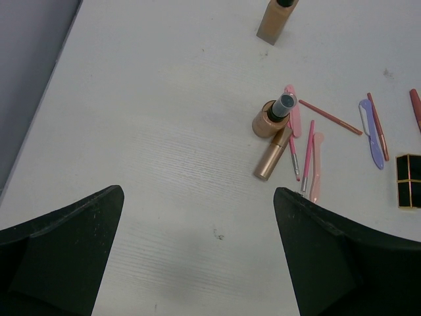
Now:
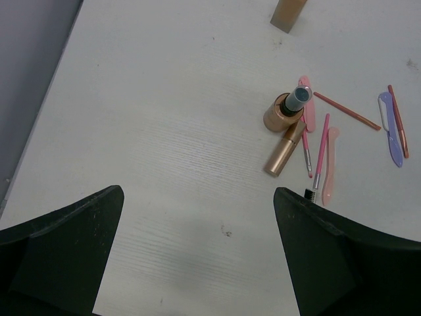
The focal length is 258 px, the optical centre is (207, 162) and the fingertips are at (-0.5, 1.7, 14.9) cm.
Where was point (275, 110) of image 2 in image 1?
[263, 117]
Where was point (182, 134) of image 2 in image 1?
[174, 141]
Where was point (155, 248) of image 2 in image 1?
[148, 253]
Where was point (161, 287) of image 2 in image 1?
[155, 292]
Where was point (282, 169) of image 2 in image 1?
[271, 174]
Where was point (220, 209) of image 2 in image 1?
[212, 213]
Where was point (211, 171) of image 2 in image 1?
[203, 176]
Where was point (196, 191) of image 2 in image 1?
[188, 196]
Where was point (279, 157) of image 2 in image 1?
[268, 161]
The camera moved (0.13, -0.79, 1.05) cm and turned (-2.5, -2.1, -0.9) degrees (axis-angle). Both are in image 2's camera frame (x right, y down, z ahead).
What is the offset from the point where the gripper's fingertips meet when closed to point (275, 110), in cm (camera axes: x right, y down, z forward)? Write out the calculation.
Match in image 1: (263, 117)
Lens distortion: small
Without the rotation = (263, 117) rotated by (2.5, 2.1, 0.9) degrees = (274, 106)
Parallax in y = 106 - 110 = -4 px, too small to triangulate
Estimated depth ≈ 29.4 cm
Right of the camera = (x - centre x) * depth / focal length = (275 - 207) * 29.4 / 258 = 7.7 cm
Down from the camera = (y - centre y) * depth / focal length = (110 - 162) * 29.4 / 258 = -5.9 cm
From the fingertips = (right, down, depth) - fingertips = (7.7, -5.9, 29.4) - (-0.5, 1.7, 14.9) = (8.2, -7.6, 14.5) cm
If I closed now, would that point be between the fingertips? no
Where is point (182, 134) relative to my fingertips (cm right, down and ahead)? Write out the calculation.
Match in image 1: (174, 141)
Lens distortion: small
Without the rotation = (174, 141) rotated by (2.5, 2.1, 0.9) degrees = (184, 129)
Parallax in y = 129 - 134 = -5 px, too small to triangulate
Estimated depth ≈ 34.1 cm
Right of the camera = (x - centre x) * depth / focal length = (182 - 207) * 34.1 / 258 = -3.3 cm
Down from the camera = (y - centre y) * depth / focal length = (134 - 162) * 34.1 / 258 = -3.7 cm
From the fingertips = (right, down, depth) - fingertips = (-3.3, -3.7, 34.1) - (-0.5, 1.7, 14.9) = (-2.8, -5.4, 19.2) cm
If I closed now, would that point be between the fingertips? no
